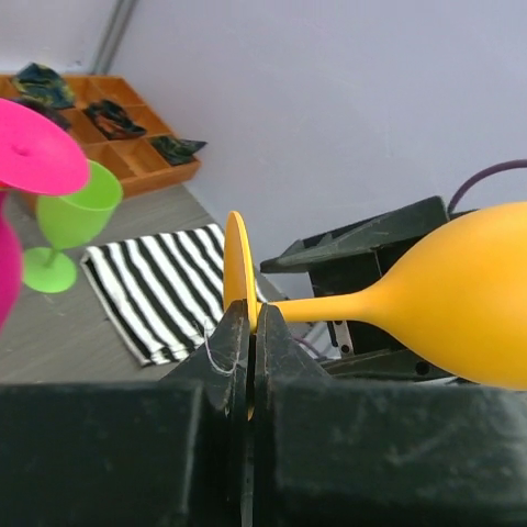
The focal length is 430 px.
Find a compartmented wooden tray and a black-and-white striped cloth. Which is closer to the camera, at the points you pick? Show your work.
Compartmented wooden tray: pixel (133, 159), depth: about 80.4 cm
Black-and-white striped cloth: pixel (158, 282), depth: about 65.8 cm
Compare the depths: 65.8 < 80.4
Closer: black-and-white striped cloth
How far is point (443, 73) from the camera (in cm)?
63.1
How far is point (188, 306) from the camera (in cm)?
66.3
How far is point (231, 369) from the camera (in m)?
0.090
